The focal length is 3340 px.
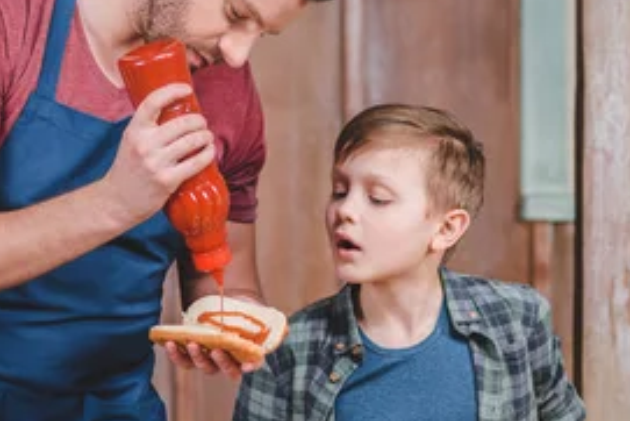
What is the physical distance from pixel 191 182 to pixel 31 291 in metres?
0.42

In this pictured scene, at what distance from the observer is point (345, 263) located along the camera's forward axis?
17.3 feet

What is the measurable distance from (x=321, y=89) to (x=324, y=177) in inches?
9.2

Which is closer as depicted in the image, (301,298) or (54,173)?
(54,173)

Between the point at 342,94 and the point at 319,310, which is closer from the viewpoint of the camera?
the point at 319,310

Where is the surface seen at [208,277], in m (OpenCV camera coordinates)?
(-0.17, 0.11, 5.38)

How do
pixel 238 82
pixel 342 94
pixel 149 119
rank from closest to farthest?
pixel 149 119, pixel 238 82, pixel 342 94

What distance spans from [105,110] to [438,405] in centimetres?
92

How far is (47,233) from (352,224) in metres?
1.03

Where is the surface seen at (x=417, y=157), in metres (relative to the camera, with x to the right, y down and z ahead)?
(0.17, -0.09, 5.42)

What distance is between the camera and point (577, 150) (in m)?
5.66

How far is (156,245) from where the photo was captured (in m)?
4.96

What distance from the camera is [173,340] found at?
182 inches

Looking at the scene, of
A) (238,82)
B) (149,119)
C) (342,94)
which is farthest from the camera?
(342,94)

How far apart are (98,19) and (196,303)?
432 millimetres

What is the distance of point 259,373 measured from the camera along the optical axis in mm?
5526

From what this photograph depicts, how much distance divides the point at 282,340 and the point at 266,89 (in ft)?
12.2

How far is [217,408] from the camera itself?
29.2ft

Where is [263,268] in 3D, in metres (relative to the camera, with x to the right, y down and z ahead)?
(-0.13, 0.15, 8.79)

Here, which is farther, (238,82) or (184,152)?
(238,82)

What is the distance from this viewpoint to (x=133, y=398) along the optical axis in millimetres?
5052

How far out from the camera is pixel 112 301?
194 inches

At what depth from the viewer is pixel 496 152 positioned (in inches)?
348
